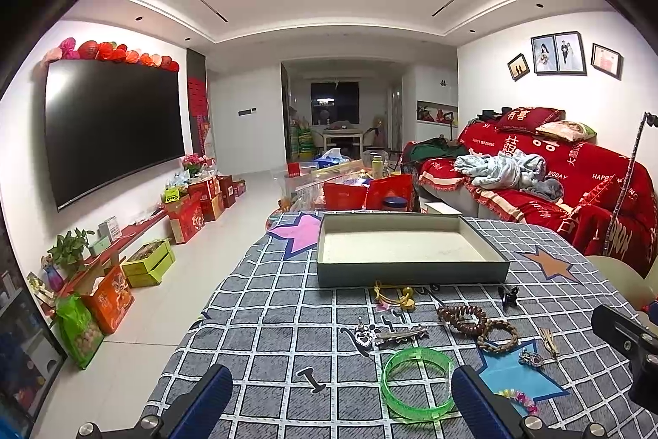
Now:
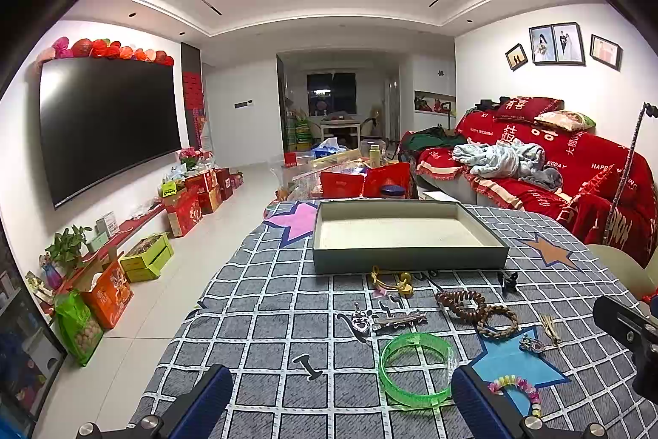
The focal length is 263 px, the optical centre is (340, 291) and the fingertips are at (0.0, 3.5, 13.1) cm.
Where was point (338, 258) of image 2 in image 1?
[341, 272]
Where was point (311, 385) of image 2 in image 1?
[315, 398]
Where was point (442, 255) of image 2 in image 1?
[444, 270]
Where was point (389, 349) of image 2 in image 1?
[391, 363]
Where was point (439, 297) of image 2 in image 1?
[440, 311]
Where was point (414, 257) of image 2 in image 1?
[416, 271]
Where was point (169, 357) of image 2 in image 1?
[173, 367]
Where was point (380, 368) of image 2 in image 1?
[382, 382]
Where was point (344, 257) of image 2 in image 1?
[347, 271]
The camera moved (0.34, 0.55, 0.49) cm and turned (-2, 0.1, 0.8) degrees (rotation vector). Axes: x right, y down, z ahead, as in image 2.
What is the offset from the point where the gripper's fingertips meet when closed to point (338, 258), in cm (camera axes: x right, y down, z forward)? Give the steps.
Same point in image 1: (341, 272)
Lens distortion: small
Without the rotation = (341, 272) rotated by (2, -0.1, -0.8) degrees = (340, 263)
Disparity in y = 263 - 258 = 5 px, too small to triangulate
Estimated depth: about 33.5 cm
Right of the camera = (x - centre x) * depth / focal length = (338 - 340) * 33.5 / 263 = -0.3 cm
Down from the camera = (y - centre y) * depth / focal length = (258 - 291) * 33.5 / 263 = -4.2 cm
From the fingertips = (right, down, depth) - fingertips = (-0.3, -4.2, 33.5) - (0.0, 3.5, 13.1) = (-0.3, -7.7, 20.4) cm
Would closing now pinch that exact spot? no
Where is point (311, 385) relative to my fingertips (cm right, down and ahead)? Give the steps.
Same point in image 1: (315, 398)
Lens distortion: small
Without the rotation = (315, 398) rotated by (2, -0.1, -0.8) degrees = (316, 388)
Disparity in x = 316 - 311 = 5 px, too small to triangulate
Estimated depth: about 21.3 cm
Right of the camera: about -2.5 cm
Down from the camera: about 8.0 cm
From the fingertips = (right, down, depth) - fingertips = (-2.5, 8.0, 21.3) - (0.0, 3.5, 13.1) = (-2.5, 4.5, 8.2) cm
Would closing now pinch that exact spot? no
